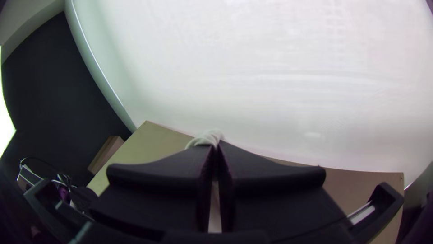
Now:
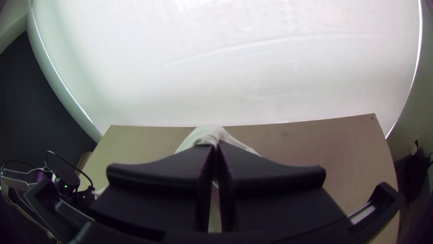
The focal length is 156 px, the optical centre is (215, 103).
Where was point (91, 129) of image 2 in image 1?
[124, 116]
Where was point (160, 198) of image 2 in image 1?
on the gripper
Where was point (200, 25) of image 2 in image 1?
[265, 54]
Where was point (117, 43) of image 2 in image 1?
[164, 48]
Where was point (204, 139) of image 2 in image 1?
on the gripper
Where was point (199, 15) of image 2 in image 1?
[266, 42]
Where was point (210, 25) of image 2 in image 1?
[277, 57]
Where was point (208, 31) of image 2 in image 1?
[273, 63]
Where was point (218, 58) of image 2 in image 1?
[277, 93]
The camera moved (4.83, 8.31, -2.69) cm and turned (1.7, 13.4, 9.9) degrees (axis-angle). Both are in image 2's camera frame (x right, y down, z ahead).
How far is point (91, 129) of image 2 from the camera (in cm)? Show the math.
In image 1: (124, 116)
Lens distortion: too large to triangulate
Depth ≈ 109.5 cm
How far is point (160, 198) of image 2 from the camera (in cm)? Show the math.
In image 1: it moves with the camera, so can't triangulate
Depth ≈ 3.6 cm
